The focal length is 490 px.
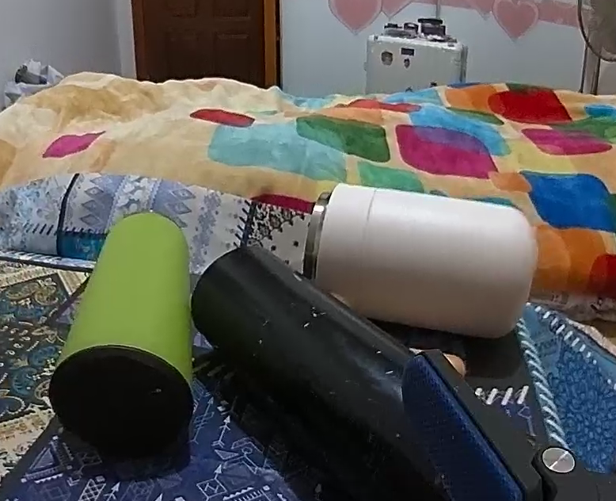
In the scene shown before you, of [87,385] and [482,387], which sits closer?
[87,385]

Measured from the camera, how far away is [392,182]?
24.99 inches

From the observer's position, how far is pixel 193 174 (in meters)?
0.56

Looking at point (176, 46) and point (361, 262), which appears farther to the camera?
point (176, 46)

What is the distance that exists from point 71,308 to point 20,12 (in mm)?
1921

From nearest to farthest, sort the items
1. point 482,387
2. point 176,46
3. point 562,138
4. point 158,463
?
point 158,463 → point 482,387 → point 562,138 → point 176,46

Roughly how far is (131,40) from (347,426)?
291.9 centimetres

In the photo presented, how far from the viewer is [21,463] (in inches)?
7.43

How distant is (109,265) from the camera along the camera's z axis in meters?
0.26

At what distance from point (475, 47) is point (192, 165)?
175.9cm

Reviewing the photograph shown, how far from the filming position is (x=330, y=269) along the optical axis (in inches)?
11.25

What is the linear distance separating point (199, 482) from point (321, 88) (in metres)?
2.04

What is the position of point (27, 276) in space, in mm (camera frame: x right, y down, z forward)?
(-223, 23, 347)

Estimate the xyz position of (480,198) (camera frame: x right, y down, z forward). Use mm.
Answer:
(237, -66, 637)

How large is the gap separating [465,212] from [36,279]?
1.033ft

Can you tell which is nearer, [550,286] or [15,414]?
[15,414]

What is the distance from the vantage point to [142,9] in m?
2.50

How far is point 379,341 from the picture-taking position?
0.20 metres

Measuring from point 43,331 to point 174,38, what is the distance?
267.9 centimetres

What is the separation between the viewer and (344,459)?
18.0 centimetres

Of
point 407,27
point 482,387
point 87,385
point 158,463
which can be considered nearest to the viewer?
point 87,385

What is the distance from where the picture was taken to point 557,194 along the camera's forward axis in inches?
25.94

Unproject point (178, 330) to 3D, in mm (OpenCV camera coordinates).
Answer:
(-59, 38, 221)
